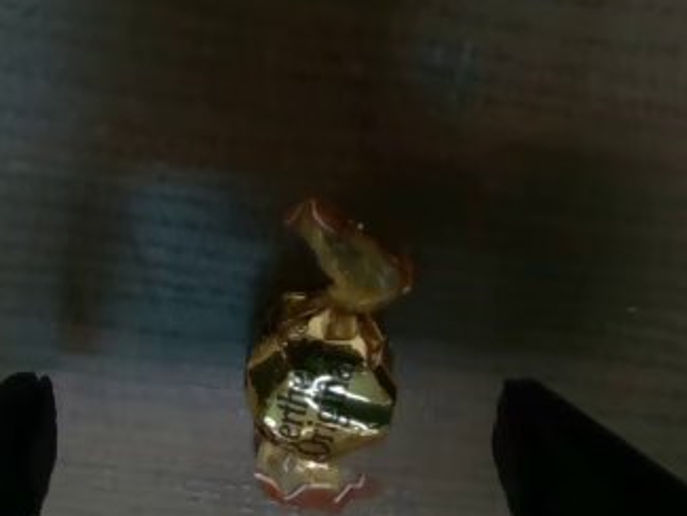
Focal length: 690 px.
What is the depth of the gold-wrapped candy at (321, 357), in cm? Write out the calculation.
Physical size ≈ 1.9 cm
Edge pixels: (258, 340), (394, 378)
Size in the image = √((394 - 258)² + (378 - 340)²) = 141 px
Depth = focal length × physical size / size in the image = 690 × 1.9 / 141 = 9.3 cm
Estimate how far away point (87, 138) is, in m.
0.094
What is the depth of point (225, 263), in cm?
10.3
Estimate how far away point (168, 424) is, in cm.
11.6
